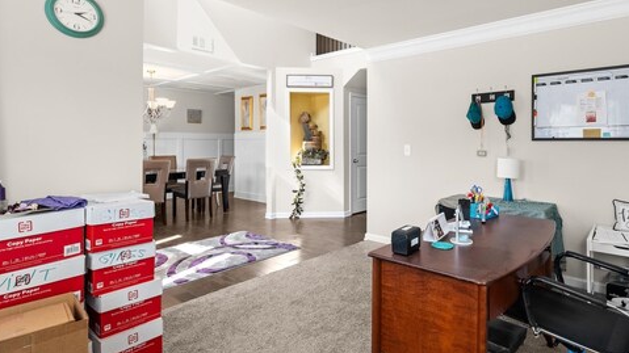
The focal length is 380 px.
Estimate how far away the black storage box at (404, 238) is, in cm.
169.5
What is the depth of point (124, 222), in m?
2.059
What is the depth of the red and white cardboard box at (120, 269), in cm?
205.9
